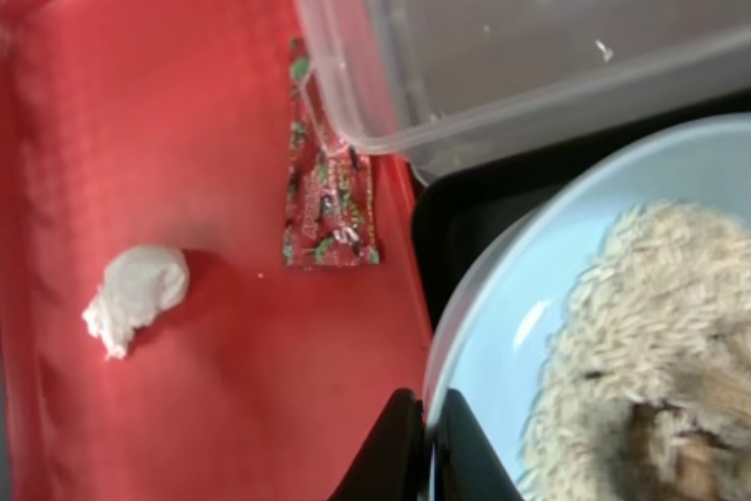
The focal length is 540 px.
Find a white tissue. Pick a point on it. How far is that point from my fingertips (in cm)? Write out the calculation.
Where the fingertips would meet: at (424, 413), depth: about 9.5 cm
White tissue: at (145, 274), depth: about 30.1 cm
Forward = object depth - fingertip depth = 30.1 - 9.5 = 20.6 cm
Right of the fingertips: about -15.8 cm
Down from the fingertips: about -0.2 cm
Total distance = sqrt(forward^2 + right^2 + down^2) = sqrt(20.6^2 + (-15.8)^2 + (-0.2)^2) = 26.0 cm
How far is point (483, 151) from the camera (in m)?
0.25
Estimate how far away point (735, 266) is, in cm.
12.7
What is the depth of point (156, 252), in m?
0.31
